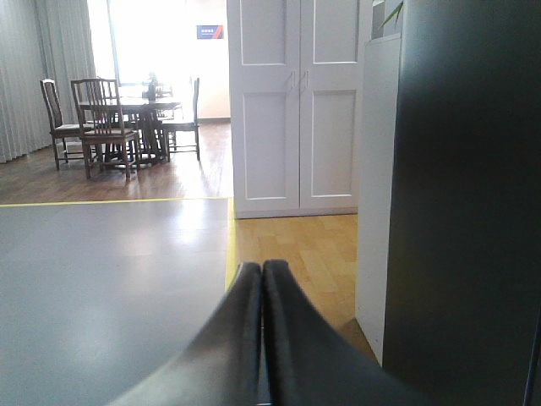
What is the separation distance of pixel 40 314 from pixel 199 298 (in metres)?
0.702

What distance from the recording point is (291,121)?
2805mm

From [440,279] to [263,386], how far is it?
905mm

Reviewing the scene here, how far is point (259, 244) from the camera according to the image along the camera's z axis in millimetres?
2523

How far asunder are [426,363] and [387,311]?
25.0 cm

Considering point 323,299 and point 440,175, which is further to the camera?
point 323,299

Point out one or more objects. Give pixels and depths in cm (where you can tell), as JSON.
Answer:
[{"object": "white double-door cabinet", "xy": [292, 101], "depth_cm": 277.0}, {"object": "dining table", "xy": [148, 105]}]

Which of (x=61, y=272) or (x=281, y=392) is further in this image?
(x=61, y=272)

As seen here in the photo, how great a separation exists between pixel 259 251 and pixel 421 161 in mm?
1568

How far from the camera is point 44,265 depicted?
235.6 cm

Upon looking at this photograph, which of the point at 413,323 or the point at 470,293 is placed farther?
the point at 413,323

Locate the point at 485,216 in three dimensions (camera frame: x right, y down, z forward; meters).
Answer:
(0.392, 0.056, 0.732)

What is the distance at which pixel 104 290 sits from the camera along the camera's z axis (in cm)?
205.3

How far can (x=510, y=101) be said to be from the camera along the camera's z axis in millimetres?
652

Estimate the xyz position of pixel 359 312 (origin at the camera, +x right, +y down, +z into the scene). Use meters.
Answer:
(0.401, 0.519, 1.698)

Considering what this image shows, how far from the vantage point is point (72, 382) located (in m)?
1.452

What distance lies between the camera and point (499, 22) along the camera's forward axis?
667 millimetres

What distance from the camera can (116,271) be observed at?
2.244 m
